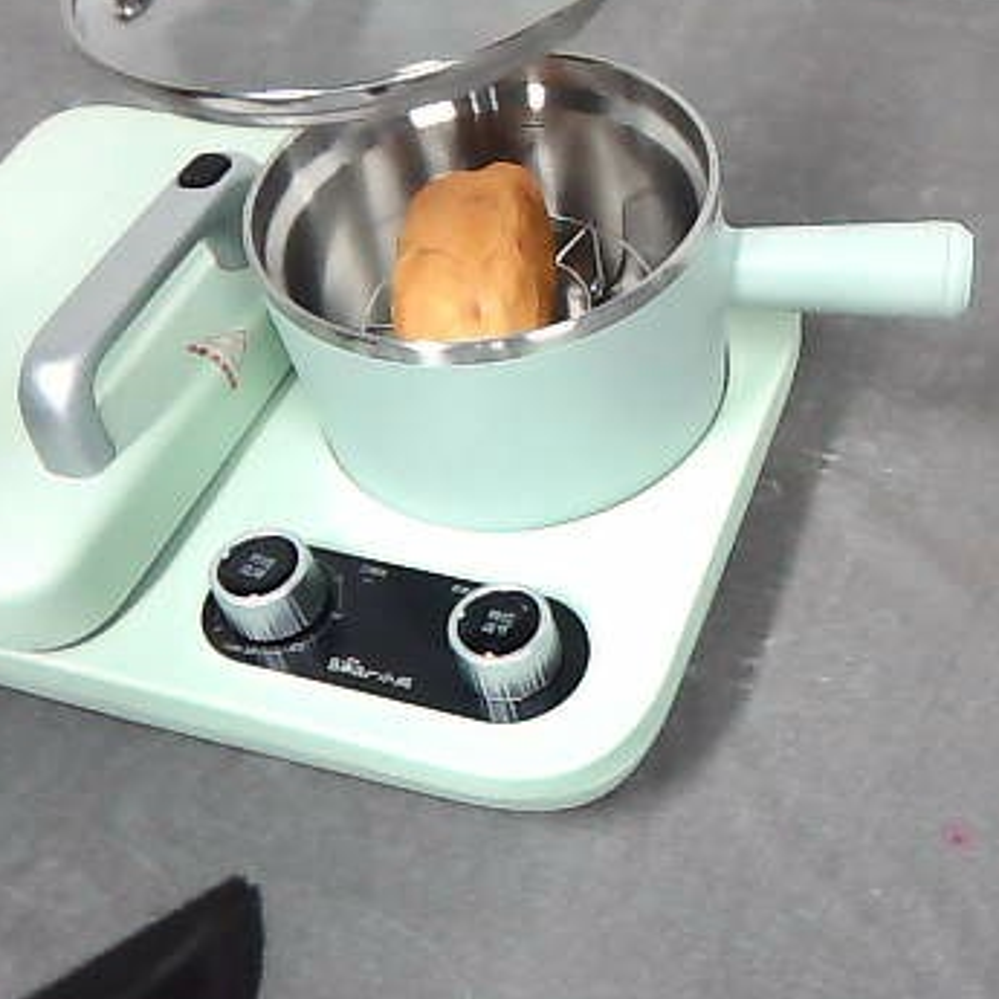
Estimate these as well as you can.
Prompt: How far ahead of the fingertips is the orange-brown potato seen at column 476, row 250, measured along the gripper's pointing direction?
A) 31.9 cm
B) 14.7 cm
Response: A

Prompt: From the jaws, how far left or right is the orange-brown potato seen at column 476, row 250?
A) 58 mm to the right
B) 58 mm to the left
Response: B

